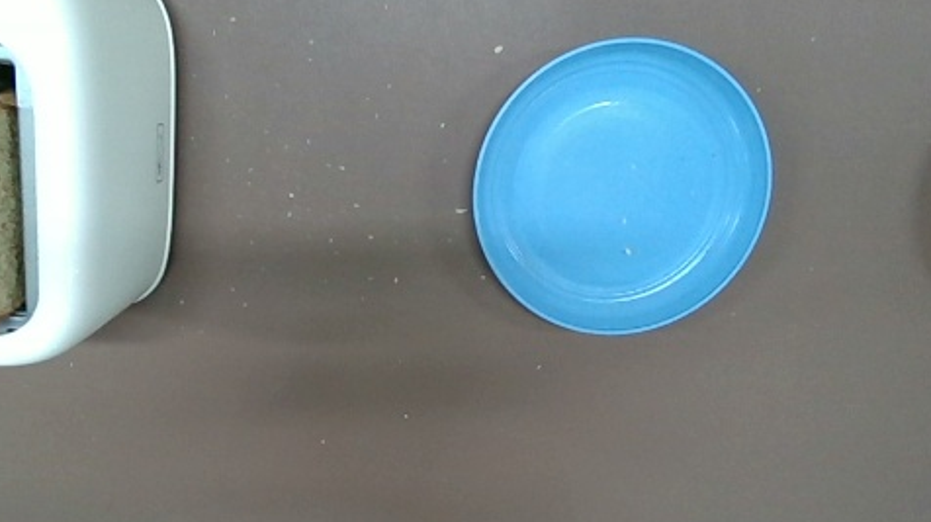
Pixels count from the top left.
Is the claim 'the blue plate @ (x=624, y=161) is not on the right side of the photo' correct?
(a) yes (b) no
(b)

Nudging the blue plate @ (x=624, y=161) so it sits nearer the image's vertical centre line means moving it which way, left or right?
(a) left (b) right
(a)

